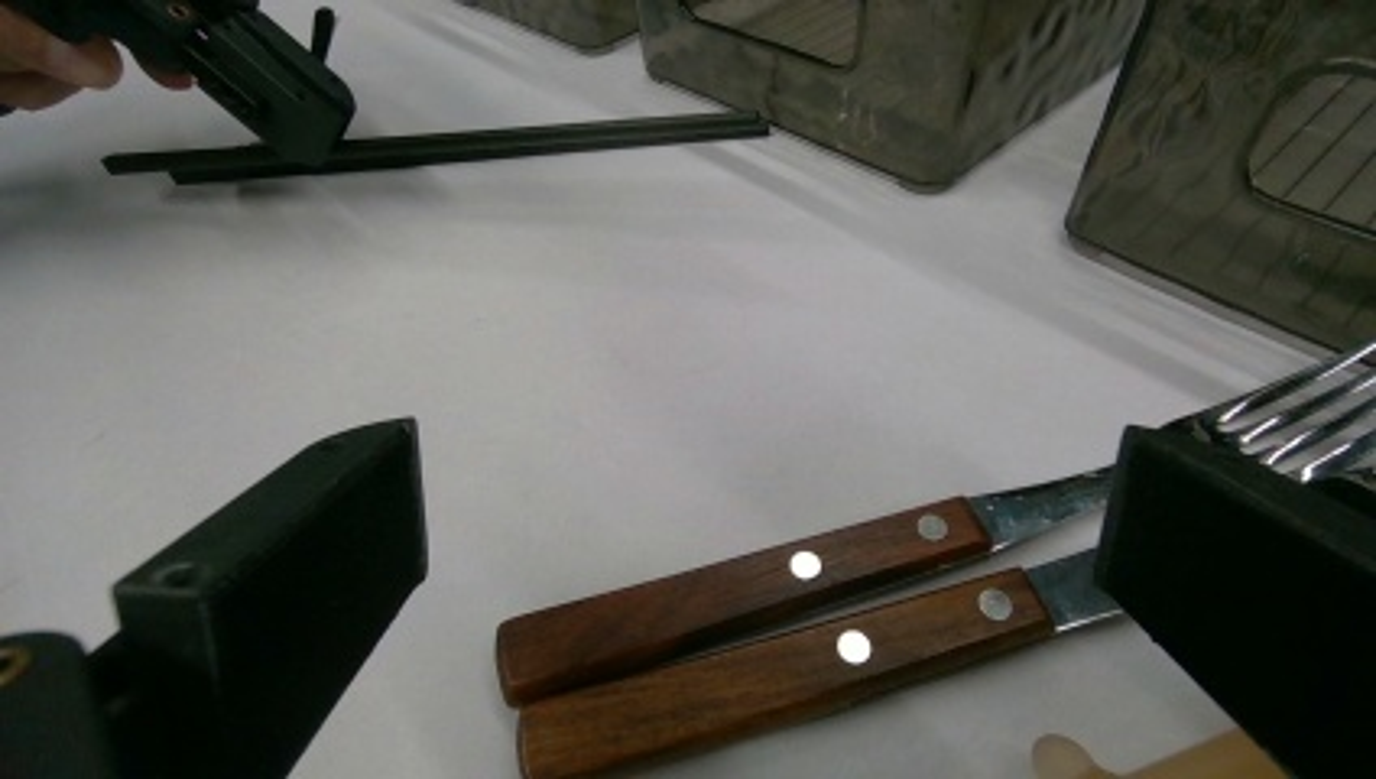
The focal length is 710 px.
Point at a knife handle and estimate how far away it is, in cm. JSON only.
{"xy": [595, 641], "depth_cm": 12.9}
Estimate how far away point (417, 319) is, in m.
0.212
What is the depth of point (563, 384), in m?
0.187
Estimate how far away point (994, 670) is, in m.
0.128
